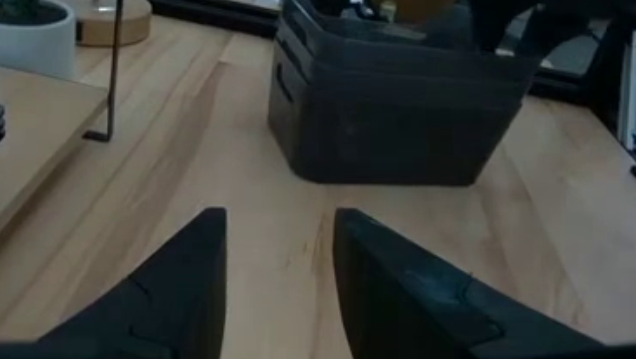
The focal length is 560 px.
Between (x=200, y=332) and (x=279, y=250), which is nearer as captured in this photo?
(x=200, y=332)

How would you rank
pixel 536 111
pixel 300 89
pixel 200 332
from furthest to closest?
1. pixel 536 111
2. pixel 300 89
3. pixel 200 332

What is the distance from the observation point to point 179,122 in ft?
1.679

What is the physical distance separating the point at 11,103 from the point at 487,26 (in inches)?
14.97

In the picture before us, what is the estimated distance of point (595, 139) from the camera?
707 mm

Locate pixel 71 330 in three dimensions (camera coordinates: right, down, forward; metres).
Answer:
(-0.028, 0.017, 0.061)

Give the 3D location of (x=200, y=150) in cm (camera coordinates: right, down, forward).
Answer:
(-10.3, -2.6, 47.9)

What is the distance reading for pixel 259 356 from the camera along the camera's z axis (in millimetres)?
315

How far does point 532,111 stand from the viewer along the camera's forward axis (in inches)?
29.25

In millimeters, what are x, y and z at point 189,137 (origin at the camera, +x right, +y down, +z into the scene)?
(-115, -37, 492)

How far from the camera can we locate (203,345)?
0.077m

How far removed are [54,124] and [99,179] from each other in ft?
0.191

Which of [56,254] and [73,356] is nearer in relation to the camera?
[73,356]

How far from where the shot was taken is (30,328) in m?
0.287

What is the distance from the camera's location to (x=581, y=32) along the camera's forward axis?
0.489 metres

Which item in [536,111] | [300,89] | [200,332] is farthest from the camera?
[536,111]

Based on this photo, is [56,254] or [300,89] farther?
[300,89]

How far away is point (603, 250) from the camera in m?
0.499

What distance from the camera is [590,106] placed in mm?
781

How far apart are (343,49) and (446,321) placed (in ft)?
1.183

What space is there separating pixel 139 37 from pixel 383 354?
0.627 metres

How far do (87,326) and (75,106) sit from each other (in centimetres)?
37.1
